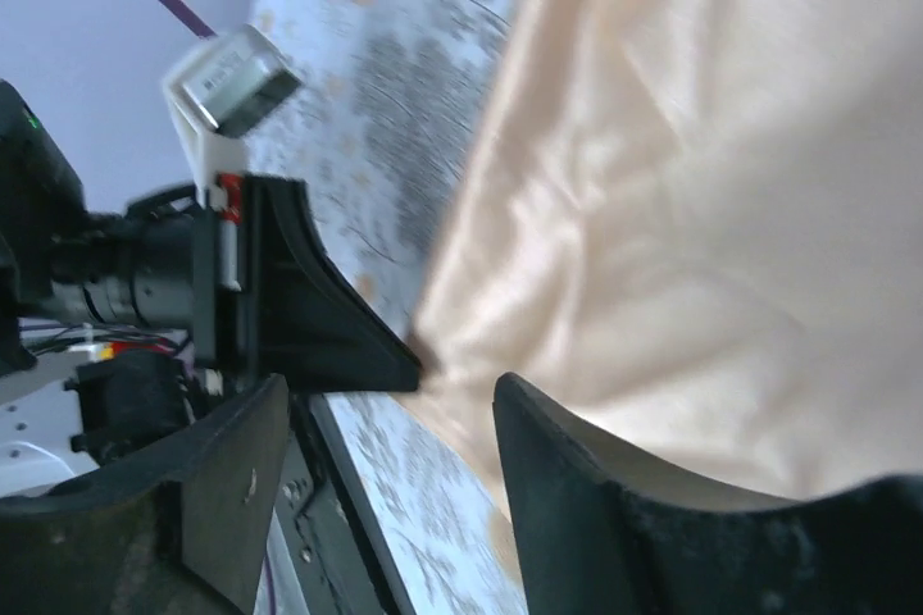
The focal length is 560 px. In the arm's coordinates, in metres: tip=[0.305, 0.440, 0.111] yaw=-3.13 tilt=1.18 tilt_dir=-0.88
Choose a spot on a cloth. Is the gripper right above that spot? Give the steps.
Cloth: pixel (681, 262)
Where the gripper would land: (617, 351)
Gap right in the picture ~ 0.022 m
Gap up in the picture ~ 0.033 m
Picture right, in the arm's axes = (cos(yaw), sin(yaw)) = (cos(-3.13), sin(-3.13)) = (-1.000, -0.012)
Picture up, in the arm's axes = (-sin(yaw), cos(yaw)) = (0.012, -1.000)
Move = gap right * picture right + gap up * picture up = 0.022 * (-1.000, -0.012) + 0.033 * (0.012, -1.000) = (-0.022, -0.033) m
New position = tip + move = (0.305, 0.440) + (-0.022, -0.033) = (0.283, 0.407) m
Length of the move = sqrt((-0.022)**2 + (-0.033)**2) = 0.040 m
Lined up (within 0.02 m)? 0.040 >= 0.02, so no
